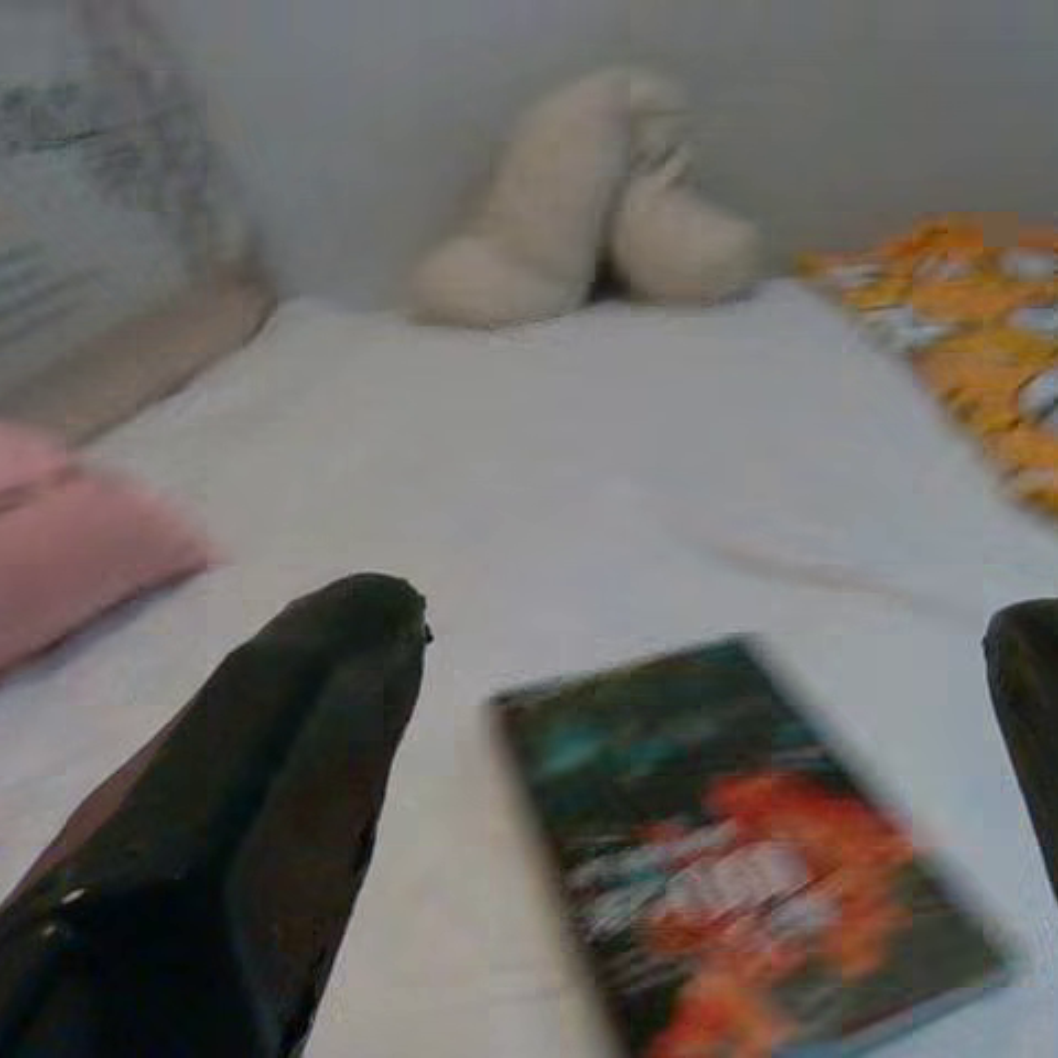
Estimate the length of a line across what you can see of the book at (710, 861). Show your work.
Real size ≈ 13.9 cm
Opposite edges: (566, 921), (872, 794)
Size in pixels = √((872 − 566)² + (921 − 794)²) = 331 px
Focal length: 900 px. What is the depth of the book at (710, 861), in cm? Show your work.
Depth = focal length × real size / size in pixels = 900 × 13.9 / 331 = 37.8 cm
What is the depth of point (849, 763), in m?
0.402
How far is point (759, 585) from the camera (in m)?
0.546
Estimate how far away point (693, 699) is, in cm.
44.4
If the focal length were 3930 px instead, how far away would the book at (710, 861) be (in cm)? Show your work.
Depth = focal length × real size / size in pixels = 3930 × 13.9 / 331 = 165.0 cm
